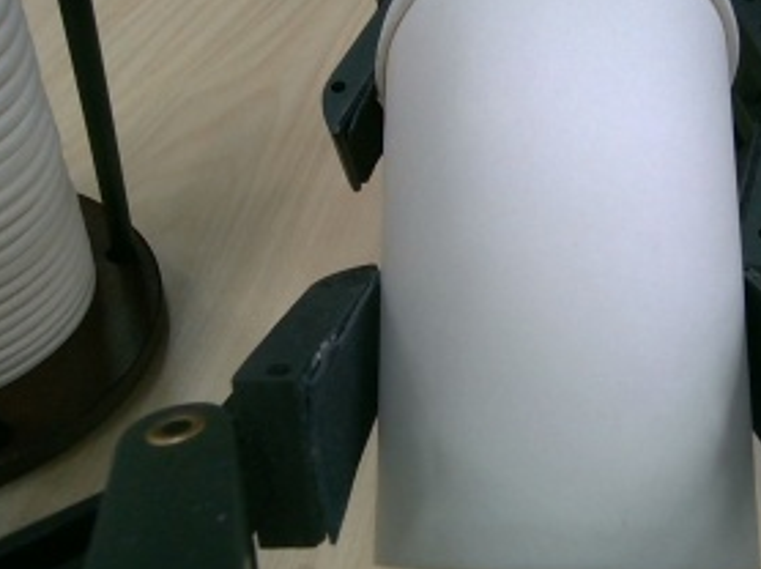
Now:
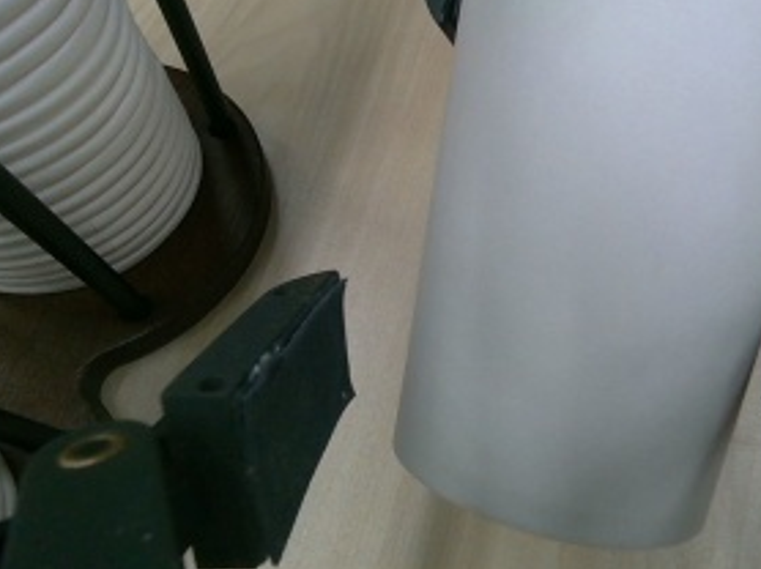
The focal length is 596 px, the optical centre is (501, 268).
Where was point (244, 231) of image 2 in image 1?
[132, 357]
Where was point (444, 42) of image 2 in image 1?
[349, 190]
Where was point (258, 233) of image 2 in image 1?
[146, 361]
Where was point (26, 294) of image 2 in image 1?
out of view
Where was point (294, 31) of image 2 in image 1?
[204, 170]
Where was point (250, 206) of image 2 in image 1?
[141, 332]
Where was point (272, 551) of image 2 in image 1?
on the gripper
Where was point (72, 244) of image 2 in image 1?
out of view
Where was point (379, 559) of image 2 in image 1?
out of view
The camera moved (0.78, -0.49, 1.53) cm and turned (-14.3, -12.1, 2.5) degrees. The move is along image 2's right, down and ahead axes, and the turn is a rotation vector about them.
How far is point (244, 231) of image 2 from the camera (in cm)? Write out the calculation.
Match in image 1: (132, 357)
Lens distortion: small
With the camera's turn undone = (132, 357) rotated by (14.3, 12.1, -2.5) degrees = (291, 217)
Shift in x = 291 − 244 = 47 px
Pixels from centre = 291 − 501 = -210 px
Depth = (focal length × move right − pixels from centre × move ahead) ÷ shift = (596 × 0.78 − (-210) × 1.53) ÷ 47 = (464.88 − (-321.3)) ÷ 47 = 786.18 ÷ 47 = 16.7 cm
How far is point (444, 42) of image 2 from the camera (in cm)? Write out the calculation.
Match in image 1: (349, 190)
Lens distortion: small
With the camera's turn undone = (349, 190) rotated by (14.3, 12.1, -2.5) degrees = (466, 39)
Shift in x = 466 − 444 = 22 px
Pixels from centre = 466 − 501 = -35 px
Depth = (focal length × move right − pixels from centre × move ahead) ÷ shift = (596 × 0.78 − (-35) × 1.53) ÷ 22 = (464.88 − (-53.55)) ÷ 22 = 518.43 ÷ 22 = 23.6 cm
